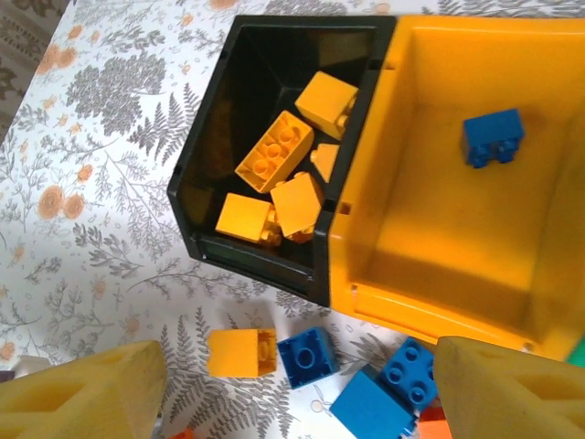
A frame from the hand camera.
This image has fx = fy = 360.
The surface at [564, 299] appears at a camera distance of 16cm.
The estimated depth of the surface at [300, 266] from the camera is 23cm.
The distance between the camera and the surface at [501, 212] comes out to 23cm.
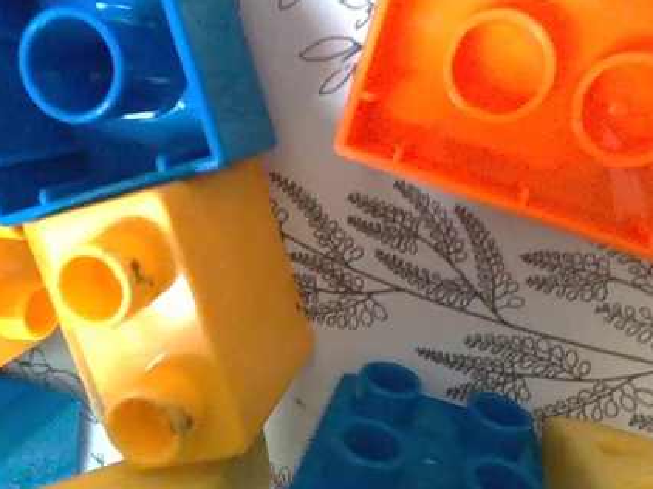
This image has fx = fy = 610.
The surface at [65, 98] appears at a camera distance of 8cm.
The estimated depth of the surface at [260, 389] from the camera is 8cm.
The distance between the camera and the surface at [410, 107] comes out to 8cm.
